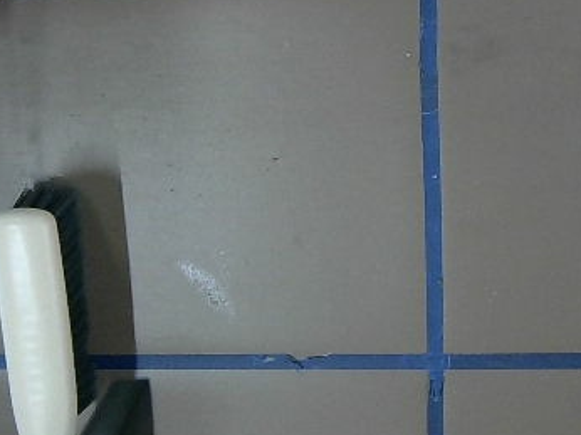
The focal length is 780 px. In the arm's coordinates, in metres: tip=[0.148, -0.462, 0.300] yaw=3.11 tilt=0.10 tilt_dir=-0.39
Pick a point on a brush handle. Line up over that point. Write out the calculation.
Brush handle: pixel (32, 304)
Where the gripper would land: (394, 167)
Offset right in the picture ≈ -0.204 m
Offset up in the picture ≈ -0.069 m
Picture right, in the arm's axes = (cos(yaw), sin(yaw)) = (cos(3.11), sin(3.11)) = (-1.000, 0.032)
Picture up, in the arm's axes = (-sin(yaw), cos(yaw)) = (-0.032, -1.000)
Move = offset right × picture right + offset up × picture up = -0.204 × (-1.000, 0.032) + (-0.069) × (-0.032, -1.000) = (0.206, 0.062) m
New position = tip + move = (0.148, -0.462) + (0.206, 0.062) = (0.354, -0.400) m
Length of the move = √(0.206² + 0.062²) = 0.215 m
Lined up before moving (within 0.02 m)? 0.215 ≥ 0.02, so no
